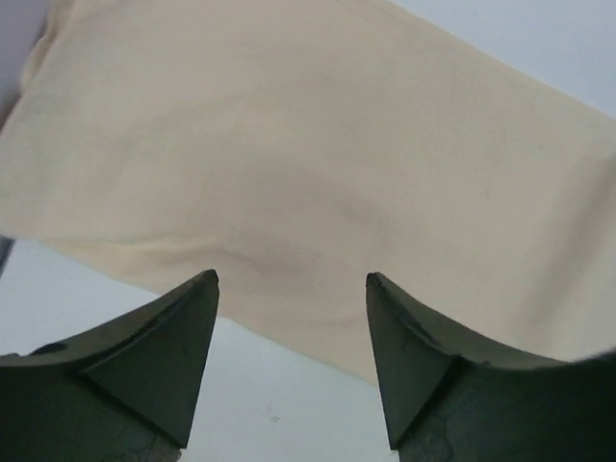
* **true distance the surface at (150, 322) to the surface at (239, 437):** 340 mm
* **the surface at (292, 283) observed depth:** 352 mm
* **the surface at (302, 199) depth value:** 340 mm
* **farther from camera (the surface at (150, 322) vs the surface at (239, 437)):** the surface at (239, 437)
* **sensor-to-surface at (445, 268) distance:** 360 mm
